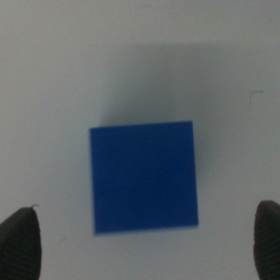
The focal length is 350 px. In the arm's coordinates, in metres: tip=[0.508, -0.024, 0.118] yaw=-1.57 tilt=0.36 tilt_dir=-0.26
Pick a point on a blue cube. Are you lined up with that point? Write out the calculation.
Blue cube: at (143, 178)
Spot straight below the gripper: (134, 203)
Error right in the image ≈ 0.004 m
Error up in the image ≈ 0.012 m
Image right, in the arm's axes = (cos(yaw), sin(yaw)) = (cos(-1.57), sin(-1.57)) = (0.001, -1.000)
Image up, in the arm's axes = (-sin(yaw), cos(yaw)) = (1.000, 0.001)
Move = error right × image right + error up × image up = 0.004 × (0.001, -1.000) + 0.012 × (1.000, 0.001) = (0.012, -0.004) m
Target = tip + move = (0.508, -0.024) + (0.012, -0.004) = (0.520, -0.028) m
Distance to move = √(0.012² + (-0.004)²) = 0.013 m
Lined up (within 0.02 m)? 0.013 < 0.02, so yes
